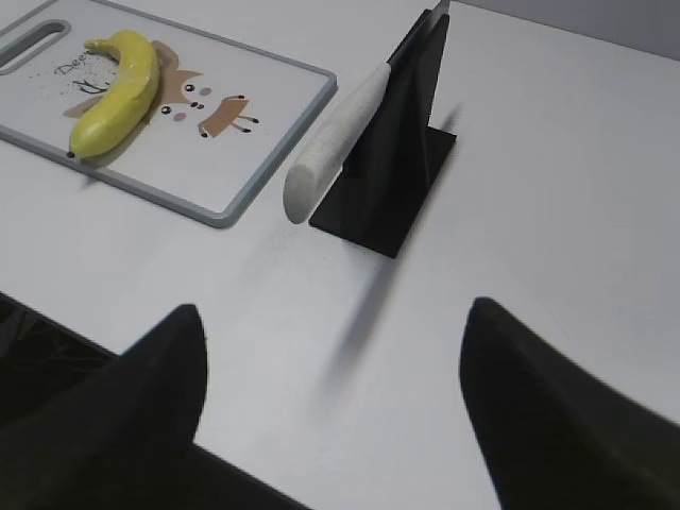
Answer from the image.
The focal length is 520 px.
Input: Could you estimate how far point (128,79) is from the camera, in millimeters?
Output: Approximately 479 millimeters.
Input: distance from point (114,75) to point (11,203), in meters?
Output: Approximately 0.168 meters.
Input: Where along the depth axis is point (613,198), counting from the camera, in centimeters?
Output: Approximately 44.5 centimeters.
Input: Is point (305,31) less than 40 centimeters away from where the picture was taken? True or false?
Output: False.
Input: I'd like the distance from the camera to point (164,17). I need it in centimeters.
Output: Approximately 59.1 centimeters.
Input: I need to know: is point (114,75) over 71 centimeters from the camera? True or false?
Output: False.
